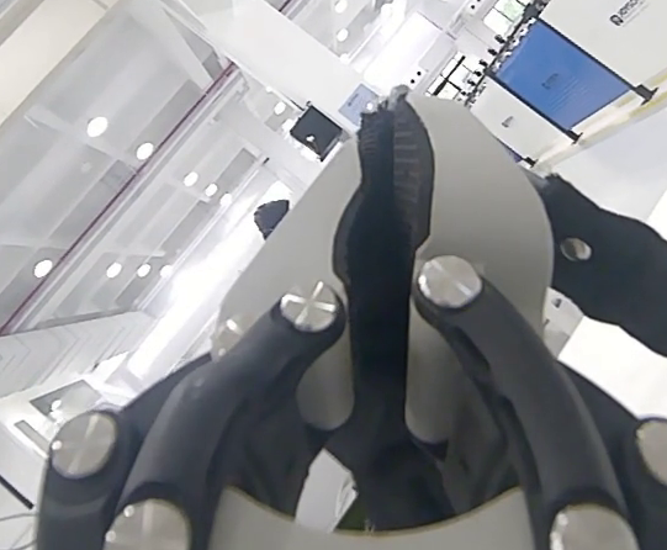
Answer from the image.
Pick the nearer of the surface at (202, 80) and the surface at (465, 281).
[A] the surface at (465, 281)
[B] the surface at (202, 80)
[A]
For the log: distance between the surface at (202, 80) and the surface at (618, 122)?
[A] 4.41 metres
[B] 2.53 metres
[A]
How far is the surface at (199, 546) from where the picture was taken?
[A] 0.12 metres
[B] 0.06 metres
[B]
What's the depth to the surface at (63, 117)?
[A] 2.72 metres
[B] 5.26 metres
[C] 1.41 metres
[B]
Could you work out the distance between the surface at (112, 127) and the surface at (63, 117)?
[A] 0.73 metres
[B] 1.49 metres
[A]
